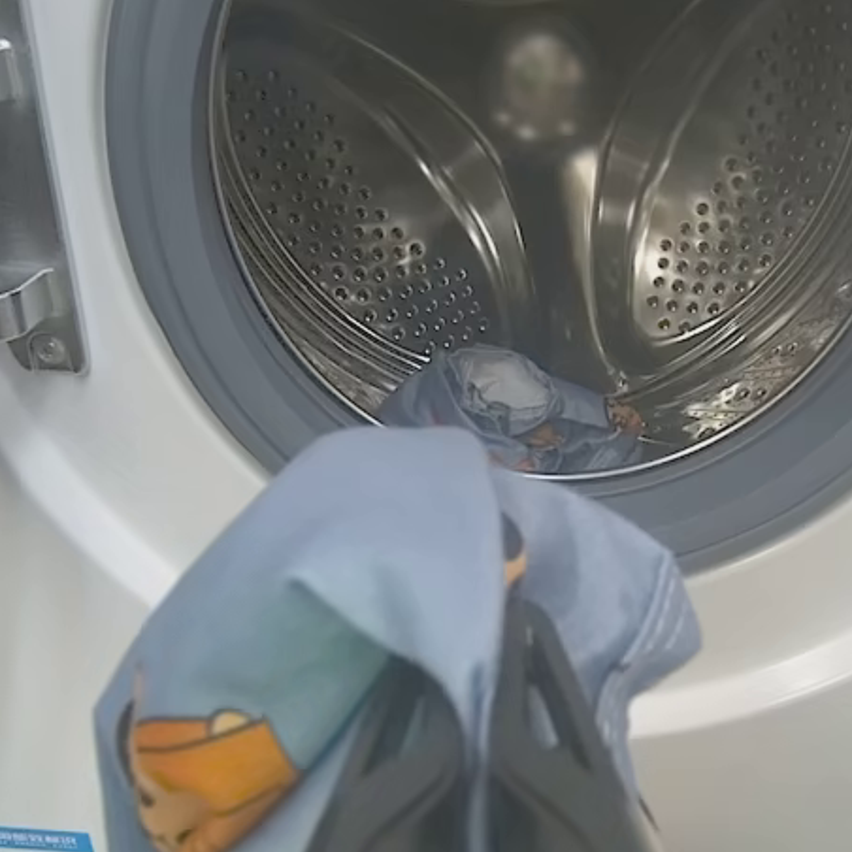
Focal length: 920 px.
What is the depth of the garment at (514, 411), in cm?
41.2
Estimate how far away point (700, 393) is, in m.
0.398
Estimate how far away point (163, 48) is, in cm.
28.0
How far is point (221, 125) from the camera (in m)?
0.308
